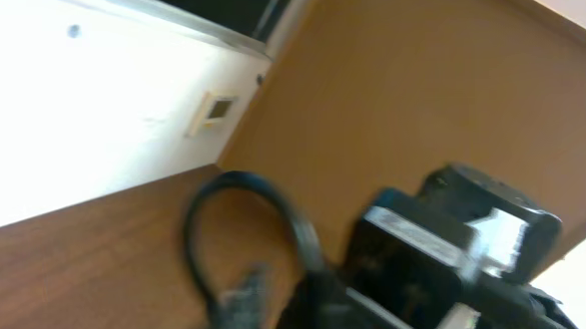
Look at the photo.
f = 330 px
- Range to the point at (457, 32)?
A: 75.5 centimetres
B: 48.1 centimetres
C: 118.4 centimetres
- A
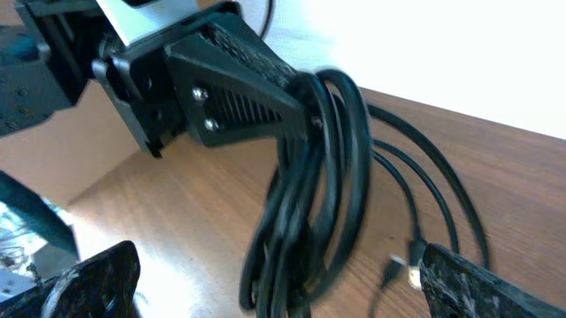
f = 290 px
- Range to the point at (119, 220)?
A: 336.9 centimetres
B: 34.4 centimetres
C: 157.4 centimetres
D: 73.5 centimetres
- D
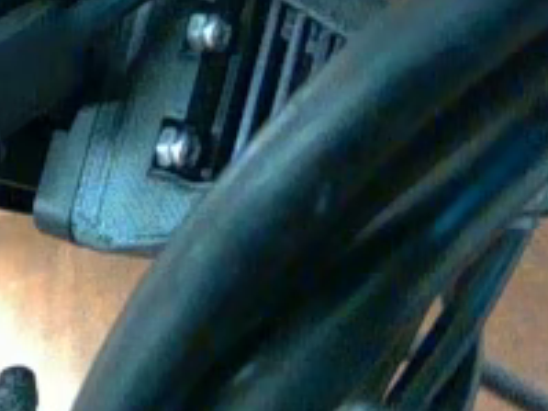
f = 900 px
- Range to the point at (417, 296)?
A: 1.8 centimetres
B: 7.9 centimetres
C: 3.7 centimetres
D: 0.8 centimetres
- B
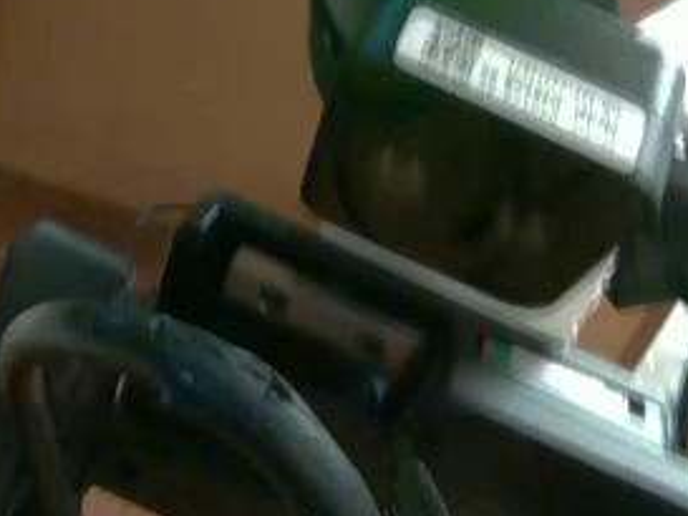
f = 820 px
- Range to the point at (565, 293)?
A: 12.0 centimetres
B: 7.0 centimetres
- A
